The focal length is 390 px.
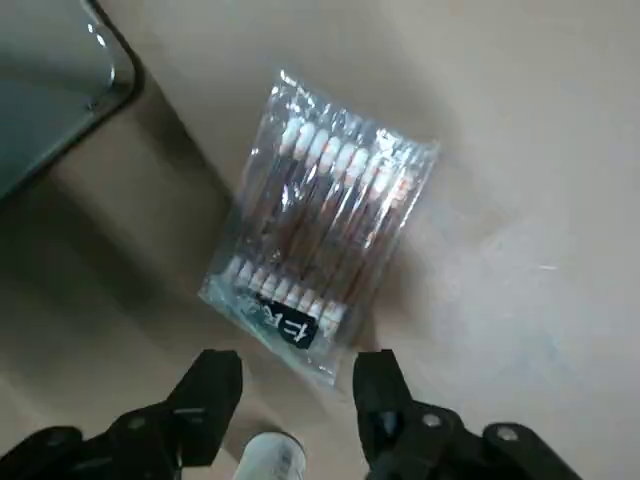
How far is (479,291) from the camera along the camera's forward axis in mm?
171

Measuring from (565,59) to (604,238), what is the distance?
0.07m

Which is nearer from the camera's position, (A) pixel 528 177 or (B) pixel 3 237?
(A) pixel 528 177

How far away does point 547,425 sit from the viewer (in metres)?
0.18

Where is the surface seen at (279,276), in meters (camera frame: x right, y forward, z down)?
(-0.020, 0.177, 0.015)

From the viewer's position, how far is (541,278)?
0.17 meters

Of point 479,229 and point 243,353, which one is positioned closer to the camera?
point 479,229

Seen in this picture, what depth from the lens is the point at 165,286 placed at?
0.607 ft

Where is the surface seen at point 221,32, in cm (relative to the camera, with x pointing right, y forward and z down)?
(-4.1, 15.7, -8.6)

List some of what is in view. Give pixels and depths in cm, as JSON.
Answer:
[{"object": "swab packet", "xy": [320, 225], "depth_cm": 17.0}]

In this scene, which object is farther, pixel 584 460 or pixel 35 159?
pixel 584 460

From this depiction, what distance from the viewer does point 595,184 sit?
6.16 inches

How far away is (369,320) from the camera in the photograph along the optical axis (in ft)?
0.59

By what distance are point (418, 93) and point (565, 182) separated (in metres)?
0.07

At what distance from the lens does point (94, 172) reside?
0.575 feet

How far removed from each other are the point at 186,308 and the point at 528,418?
0.565ft

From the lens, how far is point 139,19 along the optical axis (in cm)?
15.8

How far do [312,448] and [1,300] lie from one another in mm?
176
